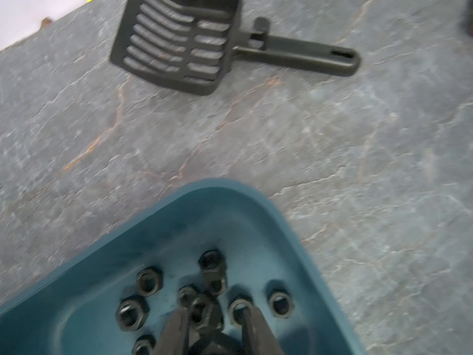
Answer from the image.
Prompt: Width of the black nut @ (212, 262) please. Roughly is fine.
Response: 2 cm

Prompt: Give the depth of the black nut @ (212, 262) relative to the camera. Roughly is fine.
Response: 19 cm

